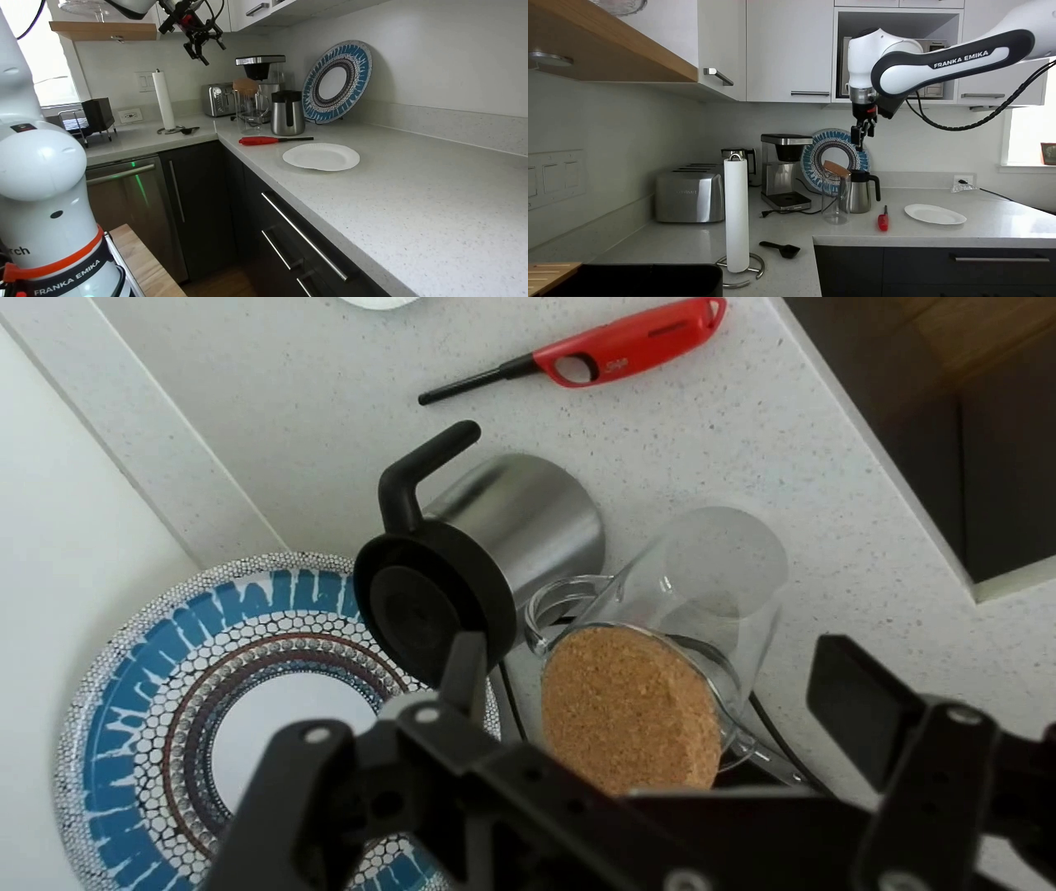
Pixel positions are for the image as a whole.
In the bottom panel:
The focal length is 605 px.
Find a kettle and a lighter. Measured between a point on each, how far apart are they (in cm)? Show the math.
Kettle: pixel (541, 519), depth ≈ 49.7 cm
Lighter: pixel (648, 342), depth ≈ 42.0 cm
Gap in the image plane ≈ 13.4 cm
Depth gap = 49.7 - 42.0 = 7.7 cm
Total distance = √(gap in the image plane² + depth gap²) = √(13.4² + 7.7²) = 15.5 cm
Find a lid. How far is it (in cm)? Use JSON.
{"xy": [629, 709], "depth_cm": 30.8}
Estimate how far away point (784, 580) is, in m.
0.476
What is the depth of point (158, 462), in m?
0.765
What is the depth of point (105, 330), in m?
0.786
